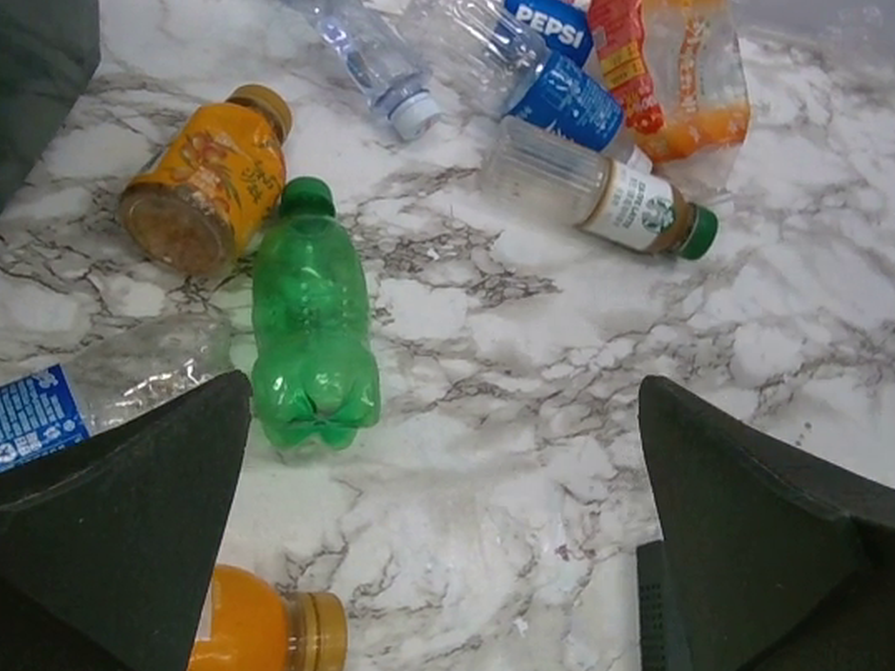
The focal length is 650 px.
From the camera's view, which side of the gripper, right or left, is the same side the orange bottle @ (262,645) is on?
left

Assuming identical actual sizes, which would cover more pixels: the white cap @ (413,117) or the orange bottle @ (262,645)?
the orange bottle

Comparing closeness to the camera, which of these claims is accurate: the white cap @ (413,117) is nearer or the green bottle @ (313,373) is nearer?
the green bottle is nearer

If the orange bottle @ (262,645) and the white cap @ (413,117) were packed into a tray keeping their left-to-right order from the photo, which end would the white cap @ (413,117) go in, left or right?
right

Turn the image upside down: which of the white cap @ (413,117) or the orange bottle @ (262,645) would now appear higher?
the orange bottle

